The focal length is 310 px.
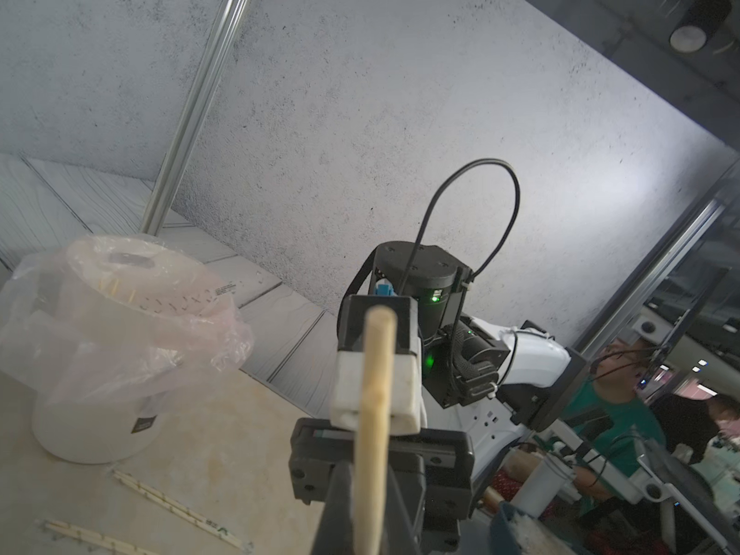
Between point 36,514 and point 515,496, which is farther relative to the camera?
point 515,496

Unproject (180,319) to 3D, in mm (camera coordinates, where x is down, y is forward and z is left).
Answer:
(47, 346, 221)

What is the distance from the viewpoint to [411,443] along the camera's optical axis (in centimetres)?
16.5

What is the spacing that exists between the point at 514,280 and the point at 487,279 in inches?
2.33

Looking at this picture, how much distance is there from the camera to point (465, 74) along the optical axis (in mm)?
663

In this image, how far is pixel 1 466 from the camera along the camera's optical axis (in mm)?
326

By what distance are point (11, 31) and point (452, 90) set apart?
2.239 feet

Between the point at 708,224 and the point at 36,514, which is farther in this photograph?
the point at 708,224

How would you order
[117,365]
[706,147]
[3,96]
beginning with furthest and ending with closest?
[706,147] → [3,96] → [117,365]

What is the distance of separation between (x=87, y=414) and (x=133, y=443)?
0.087m

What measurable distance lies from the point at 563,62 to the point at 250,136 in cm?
65.7

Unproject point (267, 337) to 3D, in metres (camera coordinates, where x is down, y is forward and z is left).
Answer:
(0.145, 0.765, 0.262)

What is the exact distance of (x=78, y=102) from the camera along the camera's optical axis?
485 millimetres

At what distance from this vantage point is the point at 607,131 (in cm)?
66.1

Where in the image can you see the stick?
[375,408]

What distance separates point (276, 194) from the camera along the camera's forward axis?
72.8cm

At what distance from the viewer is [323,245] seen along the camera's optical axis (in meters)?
0.739

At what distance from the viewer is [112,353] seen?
0.296 m
